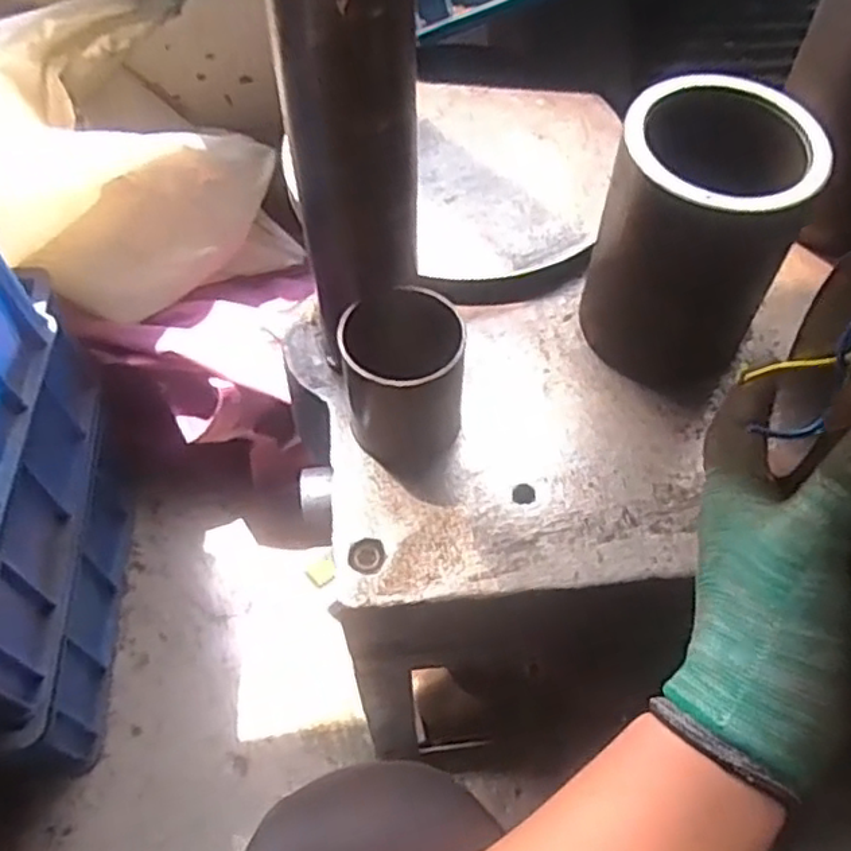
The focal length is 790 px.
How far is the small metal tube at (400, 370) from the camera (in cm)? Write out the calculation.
Endpoints: (400, 287), (400, 478)
True size: about 11.2 cm
Size in pixels = 478 - 287 = 191 px
Depth = focal length * true size / size in pixels = 790 * 11.2 / 191 = 46.3 cm
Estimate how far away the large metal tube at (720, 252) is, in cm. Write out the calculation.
Endpoints: (762, 82), (613, 369)
True size: about 19.9 cm
Size in pixels = sqrt((762 - 613)^2 + (369 - 82)^2) = 323 px
Depth = focal length * true size / size in pixels = 790 * 19.9 / 323 = 48.7 cm
